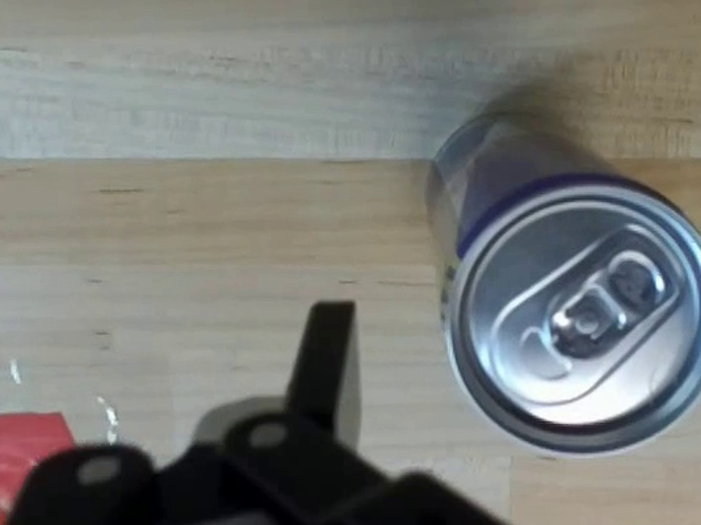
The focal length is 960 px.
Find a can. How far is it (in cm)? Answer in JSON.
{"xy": [586, 292], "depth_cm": 17.5}
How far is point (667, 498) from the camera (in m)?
0.328
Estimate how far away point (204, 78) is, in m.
0.293
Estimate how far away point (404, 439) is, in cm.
32.1
